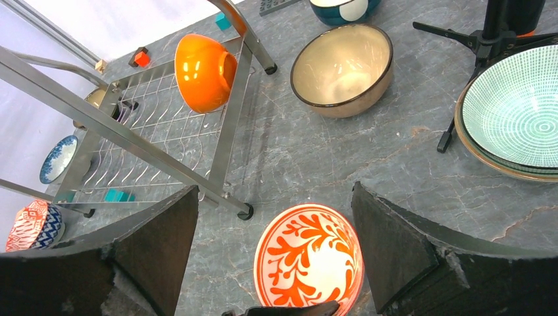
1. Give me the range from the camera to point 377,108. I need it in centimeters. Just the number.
37.2
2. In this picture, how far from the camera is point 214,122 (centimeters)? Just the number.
51.5
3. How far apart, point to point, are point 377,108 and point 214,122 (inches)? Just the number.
11.2
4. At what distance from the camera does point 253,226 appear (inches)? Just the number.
14.9
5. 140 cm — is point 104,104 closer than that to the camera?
yes
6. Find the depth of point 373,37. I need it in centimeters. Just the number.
35.6
